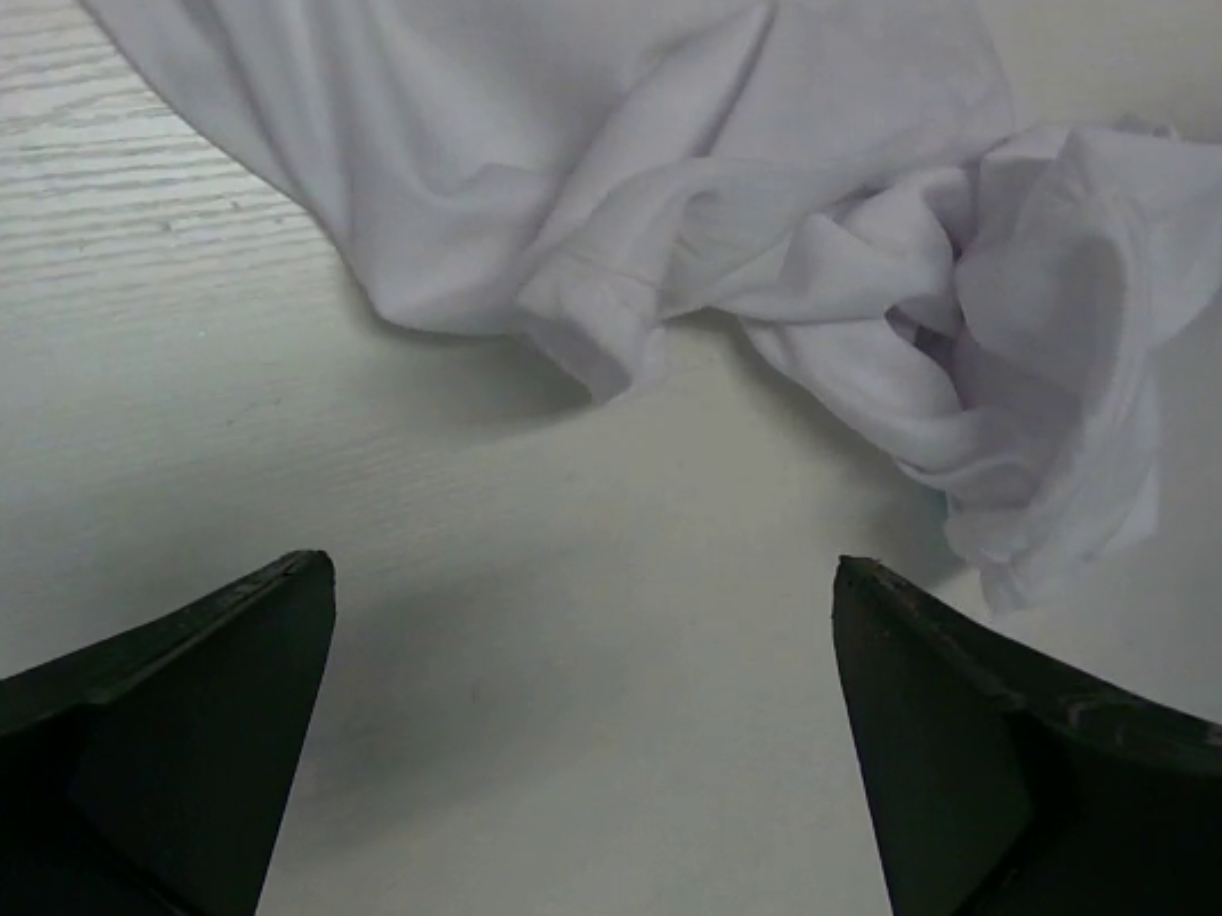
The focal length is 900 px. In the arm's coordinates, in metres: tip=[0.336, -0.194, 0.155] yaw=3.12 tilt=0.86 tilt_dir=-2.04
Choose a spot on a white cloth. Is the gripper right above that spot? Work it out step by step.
White cloth: pixel (748, 156)
Going straight down, the gripper lands at: (393, 475)
Offset right in the picture ≈ 0.086 m
Offset up in the picture ≈ 0.091 m
Picture right, in the arm's axes = (cos(yaw), sin(yaw)) = (cos(3.12), sin(3.12)) = (-1.000, 0.022)
Picture up, in the arm's axes = (-sin(yaw), cos(yaw)) = (-0.022, -1.000)
Move = offset right × picture right + offset up × picture up = 0.086 × (-1.000, 0.022) + 0.091 × (-0.022, -1.000) = (-0.088, -0.089) m
Target = tip + move = (0.336, -0.194) + (-0.088, -0.089) = (0.248, -0.283) m
Length of the move = √((-0.088)² + (-0.089)²) = 0.125 m
Lined up (within 0.02 m)? 0.125 ≥ 0.02, so no
